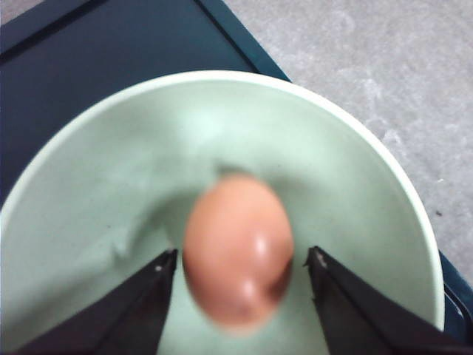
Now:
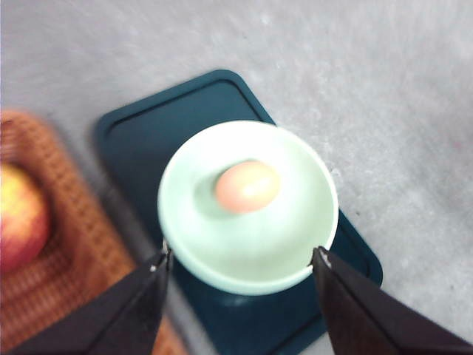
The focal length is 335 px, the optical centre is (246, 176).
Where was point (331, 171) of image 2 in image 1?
[383, 137]
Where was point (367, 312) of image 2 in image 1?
on the gripper
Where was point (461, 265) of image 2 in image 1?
out of view
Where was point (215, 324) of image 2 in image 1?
out of view
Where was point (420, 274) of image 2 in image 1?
out of view
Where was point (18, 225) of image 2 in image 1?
out of view
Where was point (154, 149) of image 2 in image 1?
[20, 145]
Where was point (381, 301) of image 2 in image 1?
on the gripper
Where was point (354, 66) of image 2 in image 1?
out of view
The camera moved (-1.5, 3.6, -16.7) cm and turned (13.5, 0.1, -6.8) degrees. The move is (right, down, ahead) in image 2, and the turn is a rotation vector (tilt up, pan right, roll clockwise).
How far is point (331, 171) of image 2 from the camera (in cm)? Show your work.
Match in image 1: (383, 137)
Lens distortion: small
With the camera's turn undone = (383, 137) rotated by (-13.5, -0.1, 6.8) degrees = (382, 233)
Shift in y = 233 − 171 = 62 px
Pixels from centre = 233 − 176 = 57 px
Depth = (focal length × move down − pixels from centre × move ahead) / shift = (335 × 3.6 − 57 × (-16.7)) / 62 = (1206 − (-951.9)) / 62 = 2157.9 / 62 = 34.8 cm
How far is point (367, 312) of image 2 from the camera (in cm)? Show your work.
Match in image 1: it moves with the camera, so can't triangulate
Depth ≈ 8.3 cm
